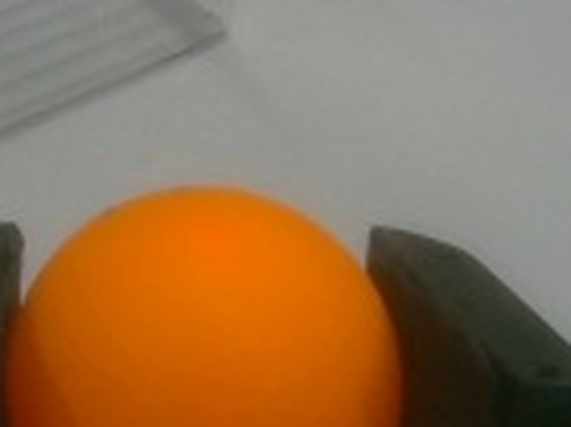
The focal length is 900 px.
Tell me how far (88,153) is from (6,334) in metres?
0.163

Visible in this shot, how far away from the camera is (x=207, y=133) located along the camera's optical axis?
252mm

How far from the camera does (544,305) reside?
23.3 centimetres

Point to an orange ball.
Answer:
(199, 375)

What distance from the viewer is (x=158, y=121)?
0.252 meters

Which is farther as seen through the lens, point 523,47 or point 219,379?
point 523,47

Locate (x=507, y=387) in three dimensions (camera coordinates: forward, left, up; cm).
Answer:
(7.2, -1.6, -1.3)

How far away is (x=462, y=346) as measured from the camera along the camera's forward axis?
0.256ft

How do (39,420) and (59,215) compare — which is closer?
(39,420)

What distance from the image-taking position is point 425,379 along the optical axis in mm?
83

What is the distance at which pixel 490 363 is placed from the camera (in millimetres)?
74

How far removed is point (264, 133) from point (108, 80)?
0.157 feet

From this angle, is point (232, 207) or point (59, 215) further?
point (59, 215)

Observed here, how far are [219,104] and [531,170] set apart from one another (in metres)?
0.088

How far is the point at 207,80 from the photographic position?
10.51 inches

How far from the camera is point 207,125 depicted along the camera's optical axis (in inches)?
10.00

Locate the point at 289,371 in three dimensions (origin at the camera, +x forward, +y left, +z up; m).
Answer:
(0.069, 0.000, -0.012)

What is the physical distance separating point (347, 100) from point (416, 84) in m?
0.024
